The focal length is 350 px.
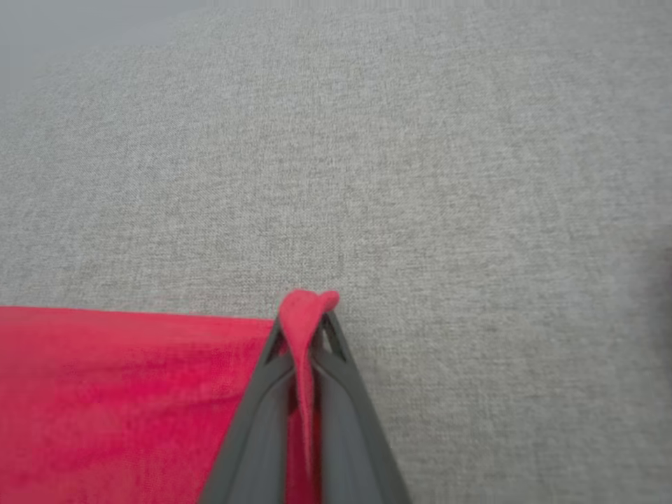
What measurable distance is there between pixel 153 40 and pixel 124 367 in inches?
9.08

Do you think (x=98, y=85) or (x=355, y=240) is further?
(x=98, y=85)

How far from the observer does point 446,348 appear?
0.350 feet

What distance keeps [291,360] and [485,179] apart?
97mm

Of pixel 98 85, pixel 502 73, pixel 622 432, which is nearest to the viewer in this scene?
pixel 622 432

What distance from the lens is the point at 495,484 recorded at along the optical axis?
3.65 inches

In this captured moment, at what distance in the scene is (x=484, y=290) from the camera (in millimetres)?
113

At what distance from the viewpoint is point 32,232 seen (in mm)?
146

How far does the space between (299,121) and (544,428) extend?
14.2 cm

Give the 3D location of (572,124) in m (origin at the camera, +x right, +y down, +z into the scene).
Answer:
(0.089, -0.048, 0.137)

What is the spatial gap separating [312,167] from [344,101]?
4.0 cm

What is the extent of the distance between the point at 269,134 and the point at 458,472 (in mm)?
141

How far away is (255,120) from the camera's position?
16.0cm

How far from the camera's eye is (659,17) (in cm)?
16.4

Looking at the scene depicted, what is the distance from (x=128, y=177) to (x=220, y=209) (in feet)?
0.185

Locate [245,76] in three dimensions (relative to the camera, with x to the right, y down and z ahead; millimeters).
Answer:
(-48, -94, 179)

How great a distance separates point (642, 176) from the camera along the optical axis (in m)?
0.124

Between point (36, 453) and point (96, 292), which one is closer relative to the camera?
point (36, 453)

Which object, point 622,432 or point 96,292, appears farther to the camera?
point 96,292

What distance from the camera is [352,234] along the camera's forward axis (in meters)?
0.125

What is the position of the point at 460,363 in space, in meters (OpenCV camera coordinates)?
(0.036, 0.033, 0.105)

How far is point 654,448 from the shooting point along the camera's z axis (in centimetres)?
9.3

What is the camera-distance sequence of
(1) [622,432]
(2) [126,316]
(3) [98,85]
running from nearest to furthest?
1. (1) [622,432]
2. (2) [126,316]
3. (3) [98,85]
